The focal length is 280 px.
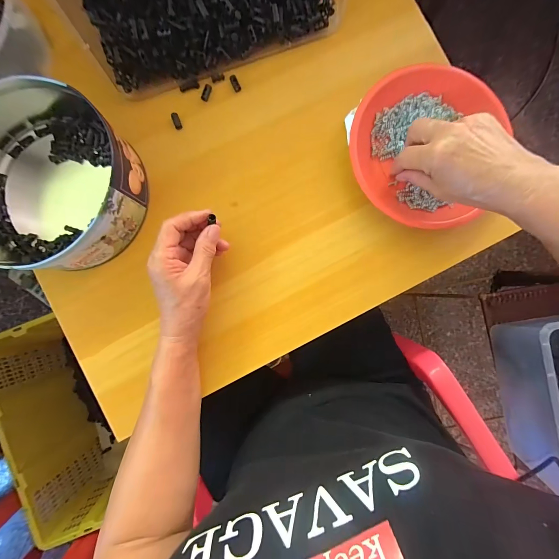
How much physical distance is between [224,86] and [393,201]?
262mm

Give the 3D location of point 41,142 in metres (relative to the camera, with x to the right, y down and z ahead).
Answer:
(-0.291, -0.168, 0.349)

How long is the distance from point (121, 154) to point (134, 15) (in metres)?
0.16

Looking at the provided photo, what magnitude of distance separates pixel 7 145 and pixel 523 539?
0.57 m

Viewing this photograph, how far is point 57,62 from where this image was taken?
0.36m

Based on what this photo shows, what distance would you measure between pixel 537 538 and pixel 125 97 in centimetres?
51.7

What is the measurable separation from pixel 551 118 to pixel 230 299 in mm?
1244

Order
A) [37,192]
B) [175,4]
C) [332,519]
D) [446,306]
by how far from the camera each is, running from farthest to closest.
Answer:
[446,306]
[37,192]
[175,4]
[332,519]

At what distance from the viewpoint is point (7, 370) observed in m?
0.67

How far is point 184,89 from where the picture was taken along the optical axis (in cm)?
36.2

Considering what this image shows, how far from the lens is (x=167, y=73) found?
352mm

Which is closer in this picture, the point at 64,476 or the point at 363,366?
the point at 363,366

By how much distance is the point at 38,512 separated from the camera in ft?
2.06

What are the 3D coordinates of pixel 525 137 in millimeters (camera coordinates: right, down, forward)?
(818, -470, 946)

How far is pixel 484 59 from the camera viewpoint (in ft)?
3.11

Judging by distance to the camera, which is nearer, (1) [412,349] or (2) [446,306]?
(1) [412,349]

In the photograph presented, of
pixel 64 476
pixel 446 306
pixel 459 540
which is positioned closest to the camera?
pixel 459 540

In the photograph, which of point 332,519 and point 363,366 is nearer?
point 332,519

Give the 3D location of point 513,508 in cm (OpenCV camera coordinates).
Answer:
(12.7, 12.5, 15.5)

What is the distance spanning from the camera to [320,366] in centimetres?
51.0

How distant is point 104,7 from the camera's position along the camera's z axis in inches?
12.25

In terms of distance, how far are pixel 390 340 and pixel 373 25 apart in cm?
44.7

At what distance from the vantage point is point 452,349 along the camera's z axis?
88.2 cm
